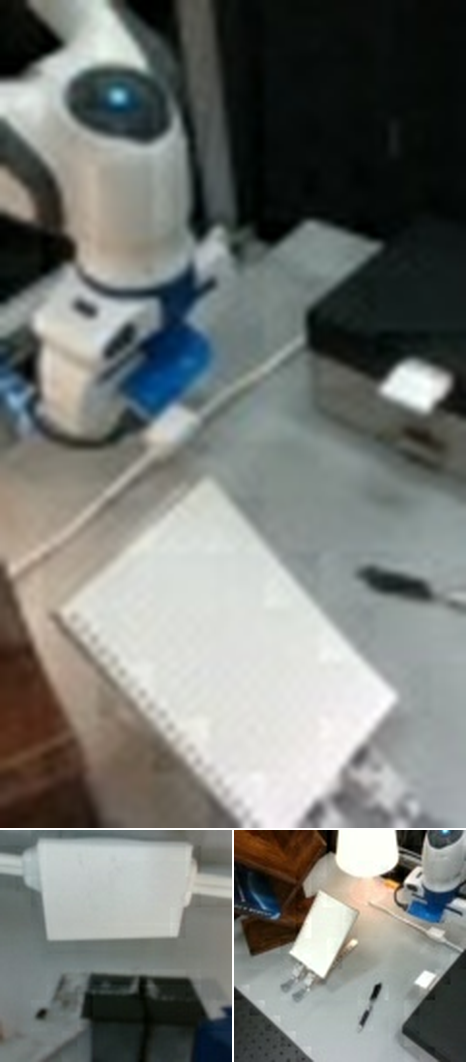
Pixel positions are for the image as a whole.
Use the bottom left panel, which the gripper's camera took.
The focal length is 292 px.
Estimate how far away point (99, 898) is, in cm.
9.0
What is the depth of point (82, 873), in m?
0.086
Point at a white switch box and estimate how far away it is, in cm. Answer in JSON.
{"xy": [112, 888], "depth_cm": 8.9}
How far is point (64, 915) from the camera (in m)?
0.092
